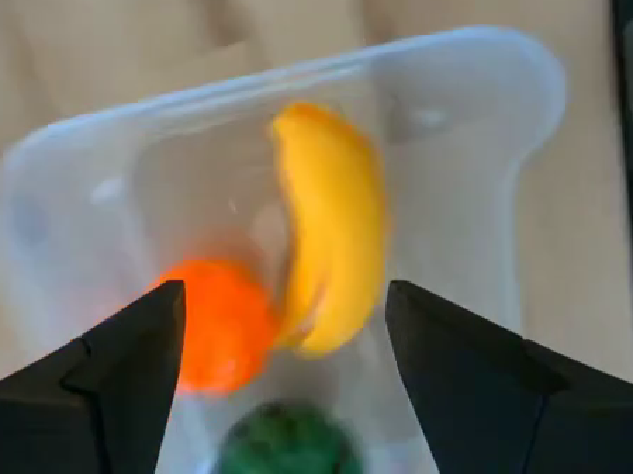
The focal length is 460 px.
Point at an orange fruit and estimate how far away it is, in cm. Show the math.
Pixel: (215, 324)
Opposite edges: (207, 256), (235, 388)
Span in the image = sqrt((235 - 207)**2 + (388 - 256)**2) = 135 px
Actual span ~ 4.8 cm
Distance from the camera = focal length * actual span / span in the image = 460 * 4.8 / 135 = 16.4 cm
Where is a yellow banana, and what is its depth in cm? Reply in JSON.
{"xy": [332, 221], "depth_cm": 14.7}
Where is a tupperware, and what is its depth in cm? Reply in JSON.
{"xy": [54, 179], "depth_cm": 18.2}
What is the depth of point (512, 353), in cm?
7.0
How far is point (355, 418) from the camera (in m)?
0.22
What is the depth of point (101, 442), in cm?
6.1
